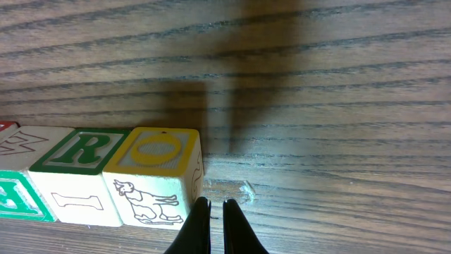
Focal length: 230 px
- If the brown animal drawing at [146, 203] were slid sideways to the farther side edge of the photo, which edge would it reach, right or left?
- right
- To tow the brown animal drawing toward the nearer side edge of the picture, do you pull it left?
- yes
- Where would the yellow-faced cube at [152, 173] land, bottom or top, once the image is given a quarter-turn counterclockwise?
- bottom
